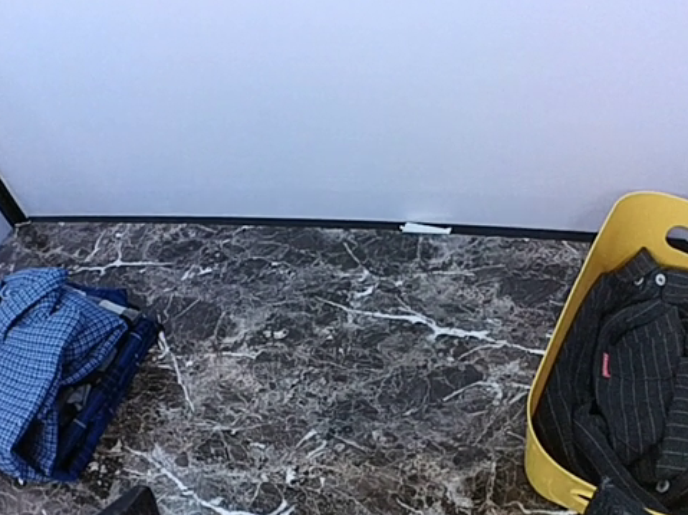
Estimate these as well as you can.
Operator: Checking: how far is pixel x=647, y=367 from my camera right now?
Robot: Around 35.9 cm
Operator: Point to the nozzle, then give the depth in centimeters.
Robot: Not in frame
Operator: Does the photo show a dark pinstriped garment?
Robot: Yes
